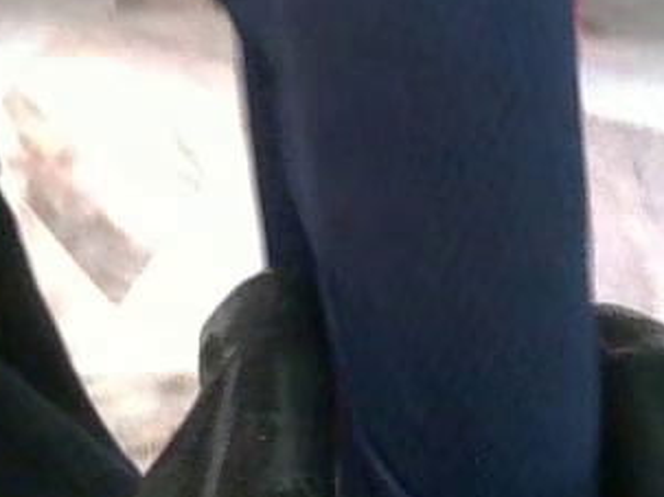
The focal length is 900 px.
extra depth of pixel column 75, row 130 over pixel column 478, row 294	100.2 cm
foreground pick, pixel column 97, row 185 vs pixel column 513, row 259	pixel column 513, row 259
viewer distance to pixel column 544, row 417	6.4 cm
range pixel column 75, row 130 to pixel column 513, row 259	106.0 cm
depth at pixel column 397, row 108	6.0 cm
